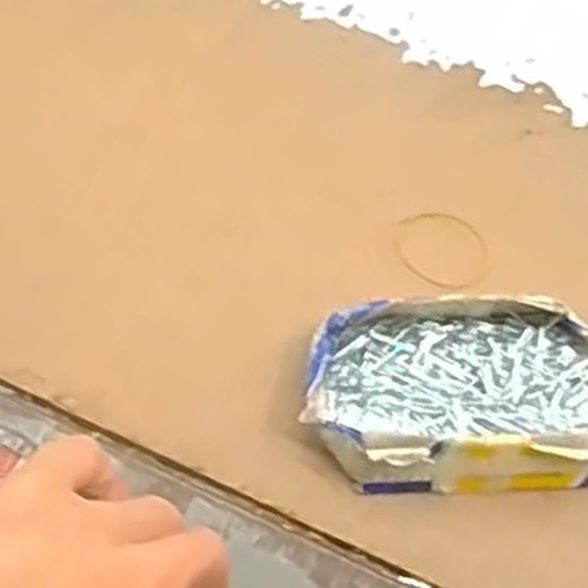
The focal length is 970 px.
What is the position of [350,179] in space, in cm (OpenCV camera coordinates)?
(2.9, -6.0, 50.7)

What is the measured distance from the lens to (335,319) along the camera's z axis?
43.1 cm

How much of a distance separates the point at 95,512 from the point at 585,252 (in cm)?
30.6

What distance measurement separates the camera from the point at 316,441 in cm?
41.3

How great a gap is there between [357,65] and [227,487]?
0.269 m

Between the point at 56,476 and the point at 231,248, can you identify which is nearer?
the point at 56,476

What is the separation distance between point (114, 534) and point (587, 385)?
240mm

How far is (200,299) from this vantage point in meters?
0.451

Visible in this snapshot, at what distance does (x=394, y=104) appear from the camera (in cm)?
54.3

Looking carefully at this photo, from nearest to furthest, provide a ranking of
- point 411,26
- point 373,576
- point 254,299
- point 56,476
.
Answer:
point 56,476, point 373,576, point 254,299, point 411,26

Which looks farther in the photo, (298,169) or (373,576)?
(298,169)

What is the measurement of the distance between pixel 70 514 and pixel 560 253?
30.3 centimetres

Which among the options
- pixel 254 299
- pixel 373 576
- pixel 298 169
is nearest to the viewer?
pixel 373 576

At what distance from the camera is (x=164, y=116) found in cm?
51.7

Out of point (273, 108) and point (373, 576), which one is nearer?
point (373, 576)

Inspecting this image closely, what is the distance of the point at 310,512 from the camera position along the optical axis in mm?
401

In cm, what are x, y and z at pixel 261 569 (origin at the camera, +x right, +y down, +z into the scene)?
(-1.3, 10.9, 38.5)

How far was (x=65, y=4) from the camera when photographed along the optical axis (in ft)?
1.843

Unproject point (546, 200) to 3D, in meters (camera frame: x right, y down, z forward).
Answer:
(0.130, -0.048, 0.513)

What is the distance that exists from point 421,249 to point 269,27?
175 mm

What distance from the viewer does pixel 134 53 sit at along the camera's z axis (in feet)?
1.789

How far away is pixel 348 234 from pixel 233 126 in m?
0.092

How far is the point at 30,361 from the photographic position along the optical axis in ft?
1.393
